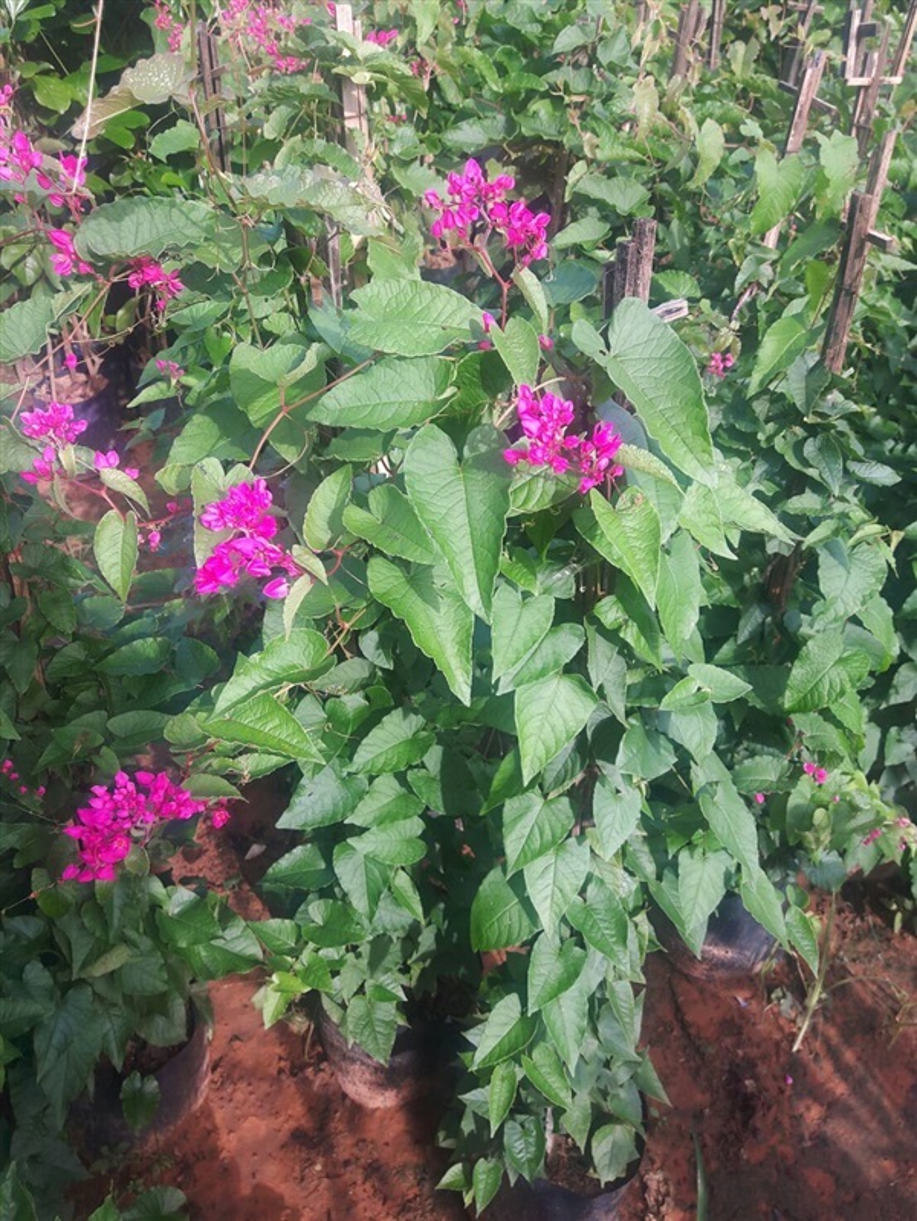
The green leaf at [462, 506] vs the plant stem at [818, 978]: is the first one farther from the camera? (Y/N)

N

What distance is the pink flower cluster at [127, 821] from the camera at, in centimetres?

Depth: 94 cm.

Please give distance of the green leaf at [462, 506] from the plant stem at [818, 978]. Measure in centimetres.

That's roughly 73 cm.

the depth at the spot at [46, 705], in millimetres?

Somewhere near 1029 mm.

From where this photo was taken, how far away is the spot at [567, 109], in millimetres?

I'd estimate 1366 mm.

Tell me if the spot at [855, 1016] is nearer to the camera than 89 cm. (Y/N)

N

